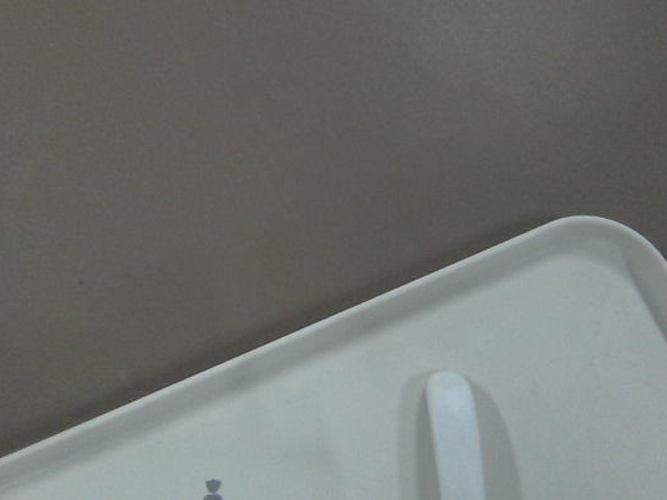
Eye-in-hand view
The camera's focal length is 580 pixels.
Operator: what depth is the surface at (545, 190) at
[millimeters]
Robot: Roughly 245 millimeters.
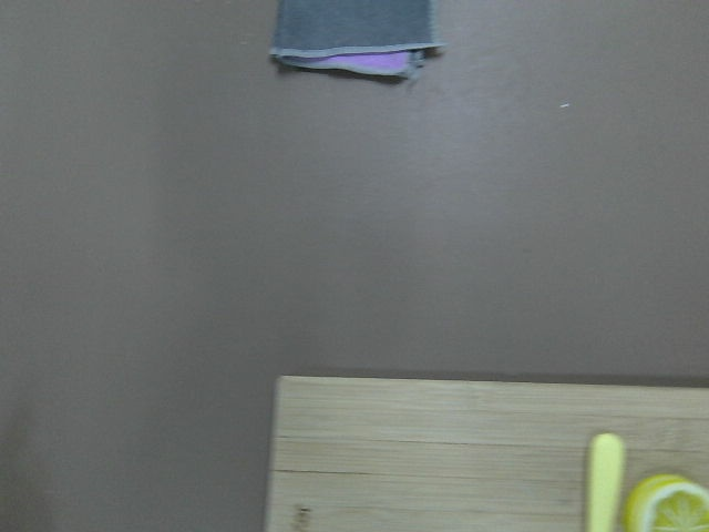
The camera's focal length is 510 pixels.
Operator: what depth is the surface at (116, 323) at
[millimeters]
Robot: Roughly 392 millimeters.
